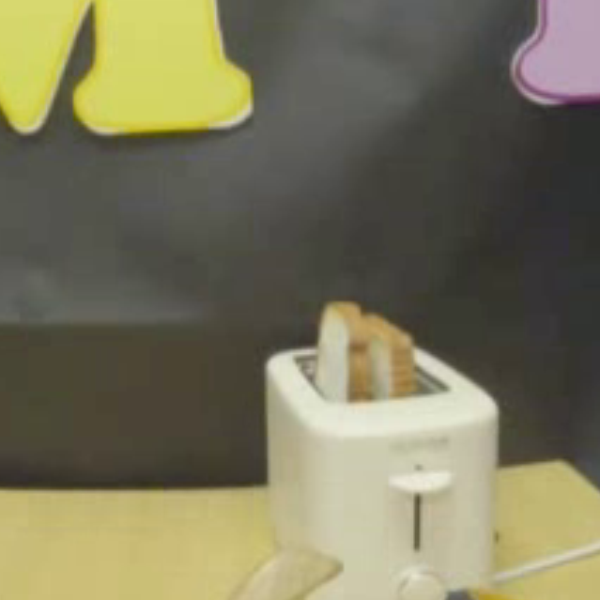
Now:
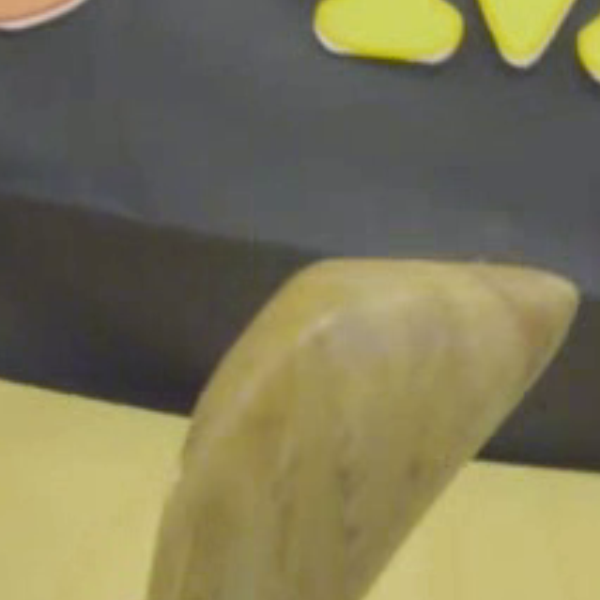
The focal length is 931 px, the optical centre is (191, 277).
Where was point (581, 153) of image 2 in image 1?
[97, 199]
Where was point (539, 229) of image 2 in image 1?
[72, 273]
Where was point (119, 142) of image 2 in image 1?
out of view
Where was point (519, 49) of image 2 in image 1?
[26, 117]
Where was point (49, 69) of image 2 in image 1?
out of view
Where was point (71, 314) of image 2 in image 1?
out of view
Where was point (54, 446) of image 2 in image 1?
out of view
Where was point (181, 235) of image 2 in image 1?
out of view
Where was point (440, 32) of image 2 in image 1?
out of view
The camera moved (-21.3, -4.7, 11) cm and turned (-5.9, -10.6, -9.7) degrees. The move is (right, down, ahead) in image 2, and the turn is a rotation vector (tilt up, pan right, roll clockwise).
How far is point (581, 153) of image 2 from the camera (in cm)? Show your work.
Same point in image 1: (97, 199)
Lens distortion: too large to triangulate
Depth by eye ≈ 65.0 cm
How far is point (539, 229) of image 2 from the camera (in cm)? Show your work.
Same point in image 1: (72, 273)
Lens distortion: too large to triangulate
Depth by eye ≈ 67.0 cm
